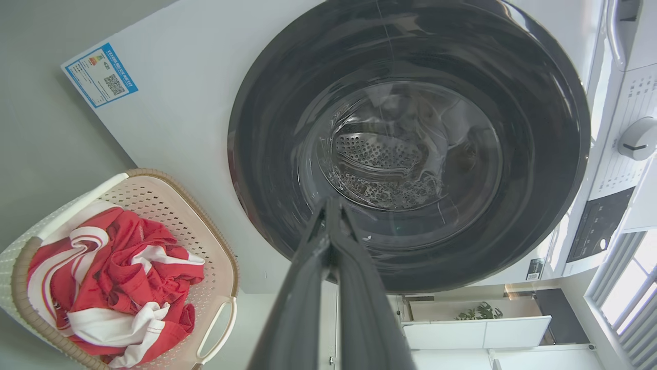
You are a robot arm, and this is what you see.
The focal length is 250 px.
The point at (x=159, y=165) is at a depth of 0.438 m.
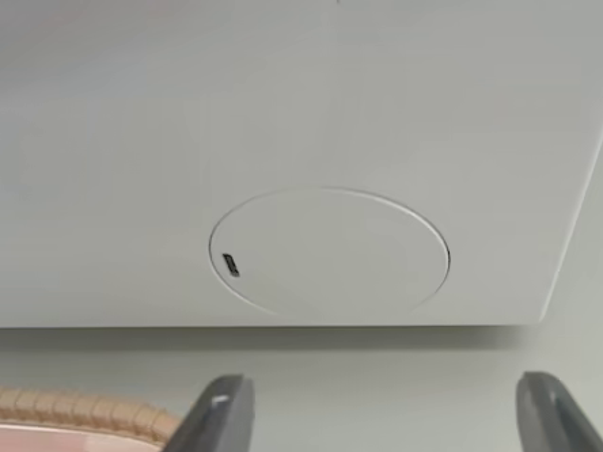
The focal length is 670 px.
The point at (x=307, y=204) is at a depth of 0.245 m.
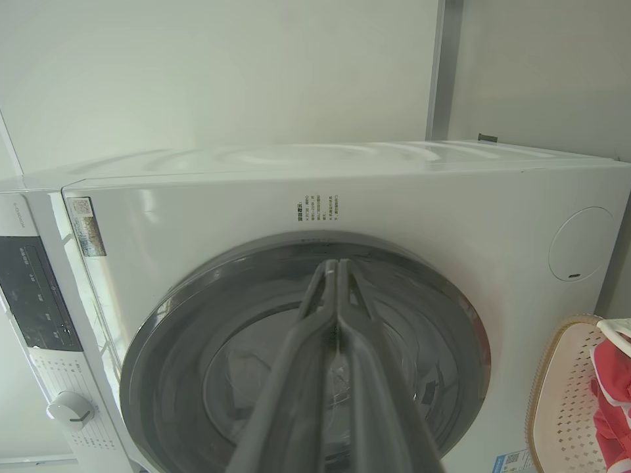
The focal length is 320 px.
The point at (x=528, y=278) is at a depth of 0.422 m.
